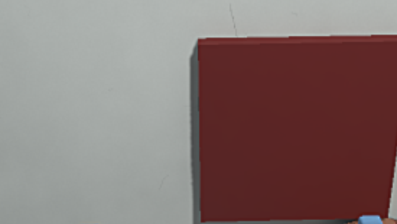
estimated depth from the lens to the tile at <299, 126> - 26.9 centimeters
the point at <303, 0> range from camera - 25.2 centimeters
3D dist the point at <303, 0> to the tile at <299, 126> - 5.7 centimeters
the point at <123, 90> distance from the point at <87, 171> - 4.7 centimeters
